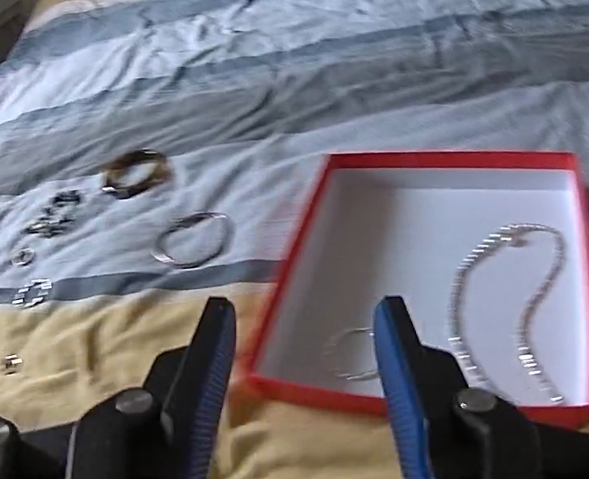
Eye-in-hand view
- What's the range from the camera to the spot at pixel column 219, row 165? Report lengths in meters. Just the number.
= 0.51
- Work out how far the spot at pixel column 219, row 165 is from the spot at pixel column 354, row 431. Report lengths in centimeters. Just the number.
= 33
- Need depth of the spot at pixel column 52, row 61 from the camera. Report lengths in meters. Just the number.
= 1.05
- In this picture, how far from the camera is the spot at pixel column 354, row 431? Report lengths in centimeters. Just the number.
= 27
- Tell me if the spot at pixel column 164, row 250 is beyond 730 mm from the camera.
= no
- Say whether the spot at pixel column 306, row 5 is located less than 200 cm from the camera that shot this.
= yes
